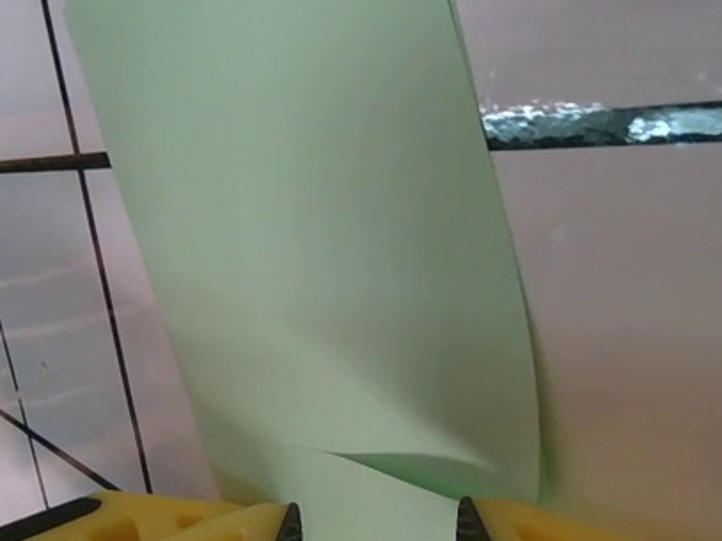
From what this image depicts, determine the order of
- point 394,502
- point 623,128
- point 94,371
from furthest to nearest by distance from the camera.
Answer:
point 94,371
point 394,502
point 623,128

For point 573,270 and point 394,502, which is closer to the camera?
point 573,270

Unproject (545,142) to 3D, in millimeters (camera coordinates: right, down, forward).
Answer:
(21, -15, 82)

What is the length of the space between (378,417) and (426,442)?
1.0 cm

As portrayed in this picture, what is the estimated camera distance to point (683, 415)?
0.078 meters

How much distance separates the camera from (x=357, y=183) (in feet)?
0.346

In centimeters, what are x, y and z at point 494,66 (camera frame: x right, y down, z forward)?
(1.6, -2.4, 8.4)

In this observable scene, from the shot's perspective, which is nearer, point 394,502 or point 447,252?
point 447,252

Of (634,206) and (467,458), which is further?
(467,458)

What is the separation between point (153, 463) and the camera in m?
0.188

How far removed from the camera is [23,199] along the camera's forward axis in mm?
209

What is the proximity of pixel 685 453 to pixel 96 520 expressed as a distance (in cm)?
11.9

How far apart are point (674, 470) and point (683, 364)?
13 mm

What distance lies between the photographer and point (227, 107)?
0.124 metres

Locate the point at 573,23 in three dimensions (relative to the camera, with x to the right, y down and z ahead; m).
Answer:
(0.023, -0.027, 0.076)

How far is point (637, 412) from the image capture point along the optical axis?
82mm

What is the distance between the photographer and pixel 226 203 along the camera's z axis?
0.132 meters

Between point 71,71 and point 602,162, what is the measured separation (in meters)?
0.133

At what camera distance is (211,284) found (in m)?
0.143

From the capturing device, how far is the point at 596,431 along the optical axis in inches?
3.40

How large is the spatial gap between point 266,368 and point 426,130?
2.47 inches

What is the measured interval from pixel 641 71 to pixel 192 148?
8.8 cm

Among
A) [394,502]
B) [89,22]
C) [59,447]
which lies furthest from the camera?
[59,447]
